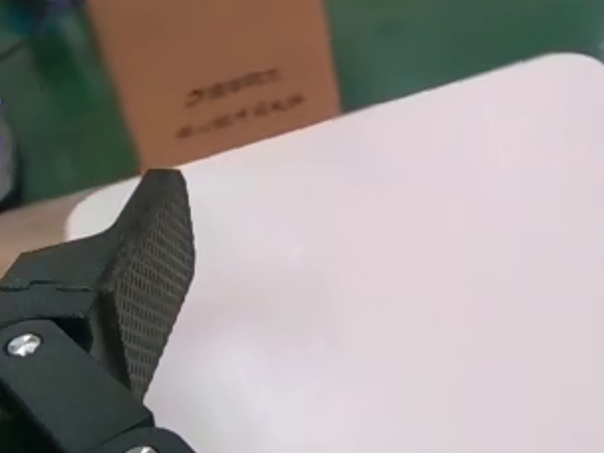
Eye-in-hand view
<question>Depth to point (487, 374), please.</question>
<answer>Approx. 23.5in.</answer>
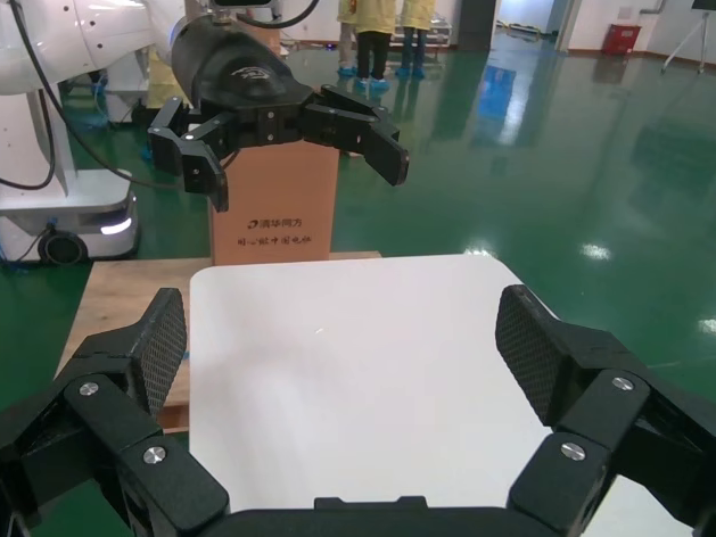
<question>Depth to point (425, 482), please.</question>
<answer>Approx. 20.9in.</answer>
